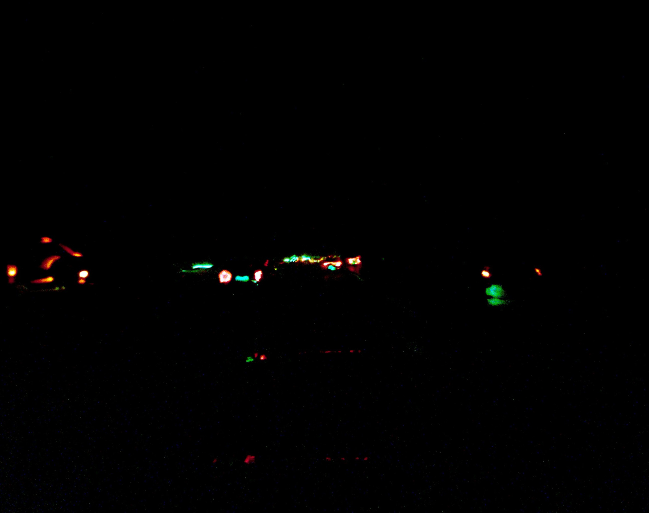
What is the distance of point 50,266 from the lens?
5907 mm

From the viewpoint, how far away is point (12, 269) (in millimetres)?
5200

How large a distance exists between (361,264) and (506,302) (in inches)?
1310

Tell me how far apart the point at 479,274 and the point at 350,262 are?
3234 cm

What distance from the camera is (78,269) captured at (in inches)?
257

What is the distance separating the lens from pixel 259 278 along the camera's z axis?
27.4ft

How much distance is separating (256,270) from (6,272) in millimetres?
5432

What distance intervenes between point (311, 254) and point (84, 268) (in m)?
54.5

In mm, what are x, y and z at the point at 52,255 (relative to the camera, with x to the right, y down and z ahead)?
(-6836, 13, 5996)

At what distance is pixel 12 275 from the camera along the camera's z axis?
204 inches

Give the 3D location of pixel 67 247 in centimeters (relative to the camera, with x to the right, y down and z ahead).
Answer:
(-686, -21, 637)

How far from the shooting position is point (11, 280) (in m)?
5.16

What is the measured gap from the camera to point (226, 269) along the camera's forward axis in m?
8.21

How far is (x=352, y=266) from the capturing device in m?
38.0

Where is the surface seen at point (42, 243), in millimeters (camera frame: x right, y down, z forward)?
(-6879, -274, 5830)

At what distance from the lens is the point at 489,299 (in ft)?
17.1
